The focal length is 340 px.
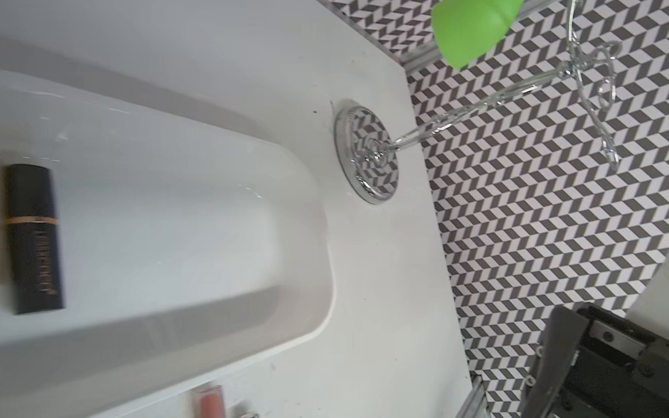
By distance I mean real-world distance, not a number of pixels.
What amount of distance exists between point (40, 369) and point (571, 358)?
0.305 meters

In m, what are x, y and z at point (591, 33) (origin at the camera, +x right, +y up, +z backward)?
(0.502, 0.326, -0.607)

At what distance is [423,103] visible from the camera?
32.79 inches

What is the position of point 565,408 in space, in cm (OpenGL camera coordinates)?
(14.3, -11.6, -18.1)

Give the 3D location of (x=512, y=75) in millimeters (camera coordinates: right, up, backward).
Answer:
(392, 274, -707)

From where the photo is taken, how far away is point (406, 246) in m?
0.633

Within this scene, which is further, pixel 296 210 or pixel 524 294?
pixel 524 294

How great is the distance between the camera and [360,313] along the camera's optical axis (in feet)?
1.576

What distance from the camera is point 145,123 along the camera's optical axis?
0.268 m

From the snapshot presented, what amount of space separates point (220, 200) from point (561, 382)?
31.6 centimetres

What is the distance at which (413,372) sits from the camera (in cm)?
54.5

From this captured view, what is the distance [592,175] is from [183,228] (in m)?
0.710

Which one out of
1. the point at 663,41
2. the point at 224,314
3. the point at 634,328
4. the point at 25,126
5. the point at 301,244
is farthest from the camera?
the point at 663,41

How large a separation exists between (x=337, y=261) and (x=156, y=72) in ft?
0.874

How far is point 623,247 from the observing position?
1.886 ft

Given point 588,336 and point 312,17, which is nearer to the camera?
point 588,336

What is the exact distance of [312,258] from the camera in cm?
37.3

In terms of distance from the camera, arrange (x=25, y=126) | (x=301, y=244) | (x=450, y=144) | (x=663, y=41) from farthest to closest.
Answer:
(x=450, y=144), (x=663, y=41), (x=301, y=244), (x=25, y=126)

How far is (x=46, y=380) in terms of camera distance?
0.239 metres

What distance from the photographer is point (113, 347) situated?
26.7cm

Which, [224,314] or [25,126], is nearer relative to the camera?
[25,126]

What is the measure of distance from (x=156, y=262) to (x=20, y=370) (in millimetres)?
93

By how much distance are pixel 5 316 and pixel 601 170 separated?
81.4 cm
